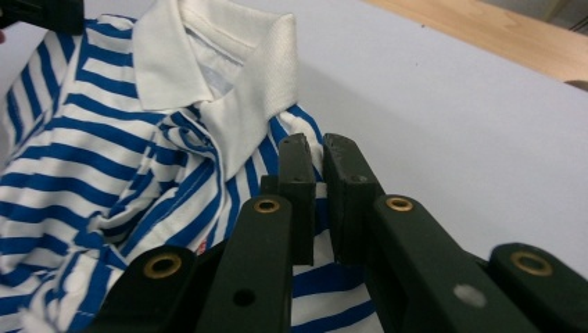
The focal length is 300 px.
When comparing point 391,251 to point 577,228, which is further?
point 577,228

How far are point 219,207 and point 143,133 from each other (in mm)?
77

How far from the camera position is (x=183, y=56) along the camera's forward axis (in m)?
0.183

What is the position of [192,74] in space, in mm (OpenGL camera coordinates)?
(-61, 56, -182)

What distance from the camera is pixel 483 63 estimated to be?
0.261 meters

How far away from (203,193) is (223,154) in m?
0.026

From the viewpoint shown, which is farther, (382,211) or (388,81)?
(388,81)

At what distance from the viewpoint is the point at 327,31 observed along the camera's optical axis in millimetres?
307

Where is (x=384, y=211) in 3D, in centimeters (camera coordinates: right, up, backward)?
(2.2, -1.1, -7.4)

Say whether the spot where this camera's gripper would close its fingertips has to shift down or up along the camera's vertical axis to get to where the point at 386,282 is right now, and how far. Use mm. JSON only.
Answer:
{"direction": "down", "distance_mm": 22}

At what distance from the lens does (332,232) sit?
0.306 feet

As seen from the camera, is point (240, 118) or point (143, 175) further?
point (143, 175)

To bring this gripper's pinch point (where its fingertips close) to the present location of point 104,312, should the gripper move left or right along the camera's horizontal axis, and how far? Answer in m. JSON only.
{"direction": "left", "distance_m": 0.040}

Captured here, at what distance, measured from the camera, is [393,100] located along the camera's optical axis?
25.2 centimetres

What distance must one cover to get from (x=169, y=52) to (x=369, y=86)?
0.162 meters

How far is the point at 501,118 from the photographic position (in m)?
0.231

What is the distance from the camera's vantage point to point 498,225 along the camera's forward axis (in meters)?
0.191

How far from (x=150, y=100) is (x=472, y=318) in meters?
0.200

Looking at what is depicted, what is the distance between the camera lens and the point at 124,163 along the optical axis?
188 mm

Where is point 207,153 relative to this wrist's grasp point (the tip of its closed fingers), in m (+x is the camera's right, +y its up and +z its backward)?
(-0.058, 0.014, -0.061)

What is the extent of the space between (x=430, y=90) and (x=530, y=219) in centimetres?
12.1

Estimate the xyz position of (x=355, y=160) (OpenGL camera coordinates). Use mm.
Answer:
(20, 2, -96)

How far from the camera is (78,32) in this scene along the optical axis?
0.201m

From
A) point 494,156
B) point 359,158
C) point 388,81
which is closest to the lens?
point 359,158

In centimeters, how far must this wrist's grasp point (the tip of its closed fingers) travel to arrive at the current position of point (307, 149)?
1.4

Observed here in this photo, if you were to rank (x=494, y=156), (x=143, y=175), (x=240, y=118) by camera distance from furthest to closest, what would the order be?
(x=494, y=156), (x=143, y=175), (x=240, y=118)

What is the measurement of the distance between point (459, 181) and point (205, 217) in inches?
6.73
